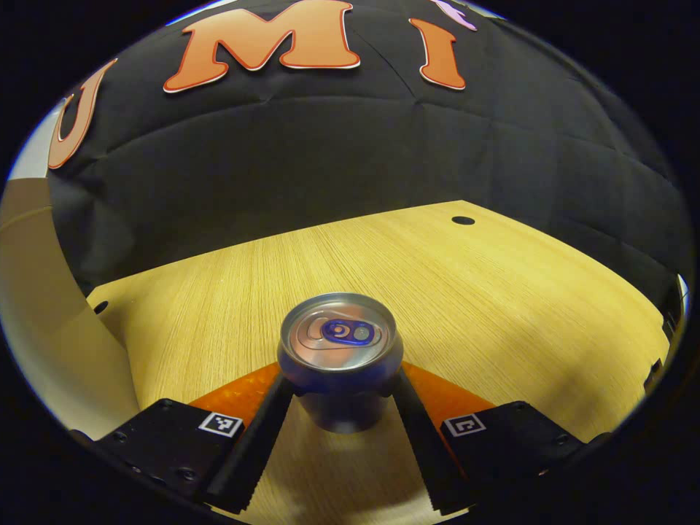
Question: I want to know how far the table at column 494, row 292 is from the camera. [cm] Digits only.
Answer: 27.7

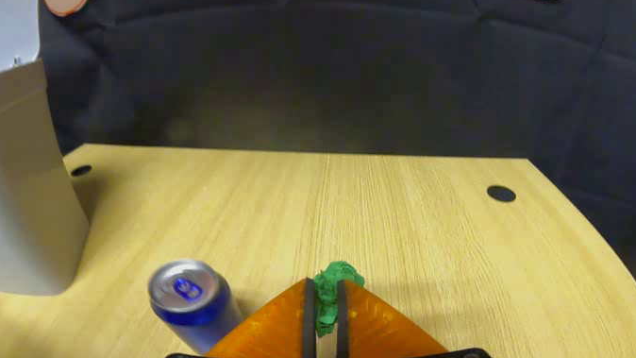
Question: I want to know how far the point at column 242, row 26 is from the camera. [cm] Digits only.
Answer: 38.0

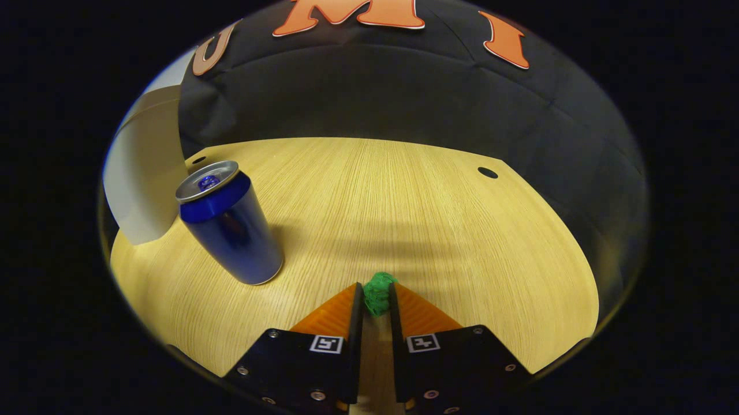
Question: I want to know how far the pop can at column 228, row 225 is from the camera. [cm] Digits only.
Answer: 8.6

